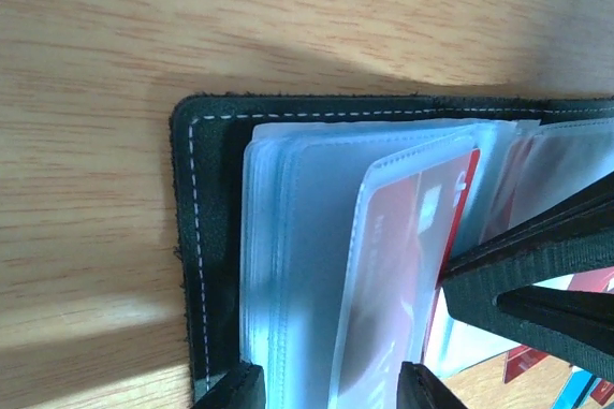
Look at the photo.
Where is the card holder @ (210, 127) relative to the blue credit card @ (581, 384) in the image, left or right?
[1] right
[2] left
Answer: 2
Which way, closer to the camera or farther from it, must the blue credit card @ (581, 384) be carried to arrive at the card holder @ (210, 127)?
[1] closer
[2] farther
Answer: 1
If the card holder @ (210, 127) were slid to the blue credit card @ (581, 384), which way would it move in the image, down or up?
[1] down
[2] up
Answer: 1
